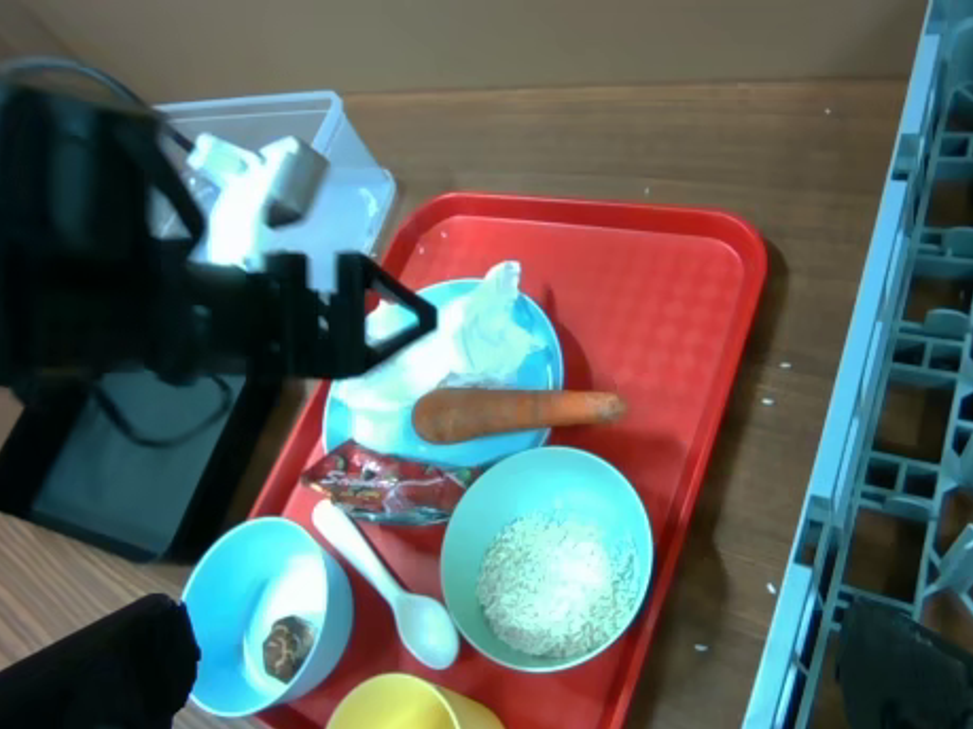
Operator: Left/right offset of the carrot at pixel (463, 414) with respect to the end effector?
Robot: left 31 mm
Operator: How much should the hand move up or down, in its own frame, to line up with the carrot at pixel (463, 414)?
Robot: down 125 mm
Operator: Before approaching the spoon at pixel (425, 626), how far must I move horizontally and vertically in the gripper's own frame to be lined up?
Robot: left 52 mm / down 232 mm
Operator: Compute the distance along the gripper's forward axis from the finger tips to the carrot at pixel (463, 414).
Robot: 308 mm
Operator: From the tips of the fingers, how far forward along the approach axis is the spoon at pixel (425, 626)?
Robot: 240 mm
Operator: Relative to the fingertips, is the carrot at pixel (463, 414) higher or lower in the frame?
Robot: higher
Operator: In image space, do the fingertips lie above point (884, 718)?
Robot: yes
